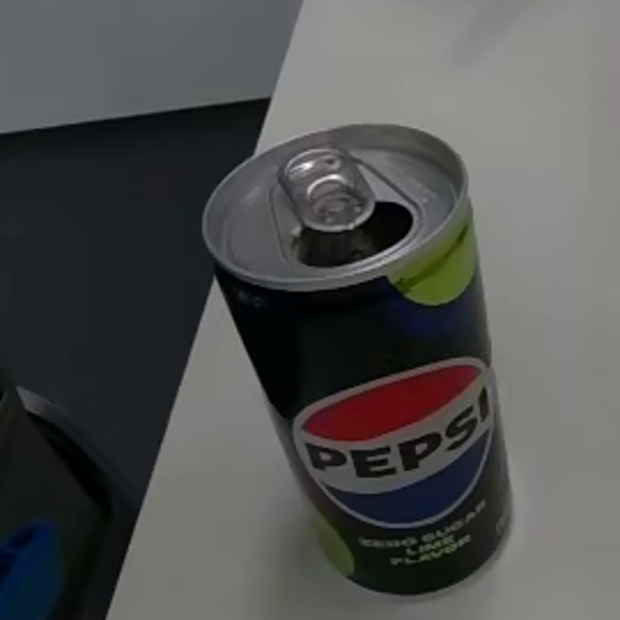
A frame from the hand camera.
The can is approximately 4.6 centimeters in width.
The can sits 16.8 centimeters from the camera.
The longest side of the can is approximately 11.0 centimeters.
